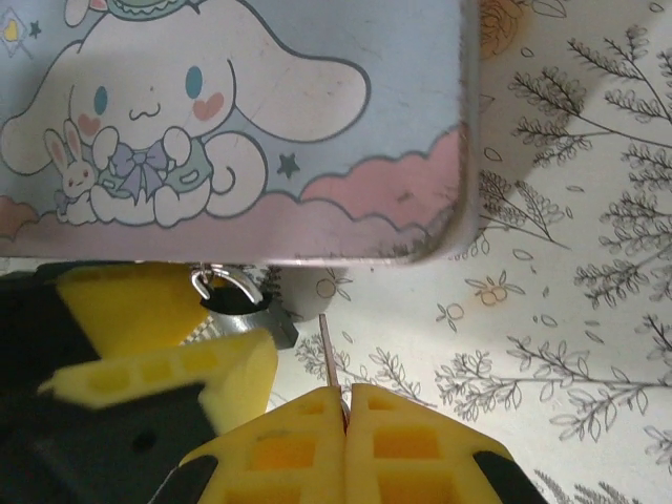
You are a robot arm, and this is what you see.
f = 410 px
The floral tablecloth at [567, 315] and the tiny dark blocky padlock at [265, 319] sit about 11.0 centimetres from each other.
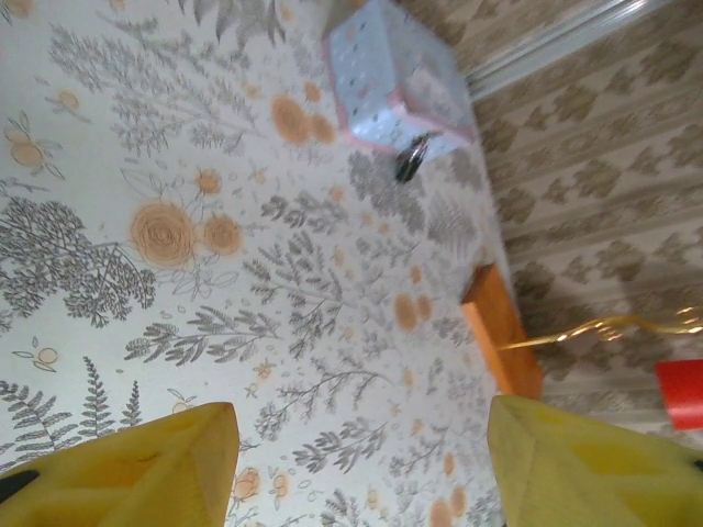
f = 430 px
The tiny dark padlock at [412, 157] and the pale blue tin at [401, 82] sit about 10.0 centimetres from each other.
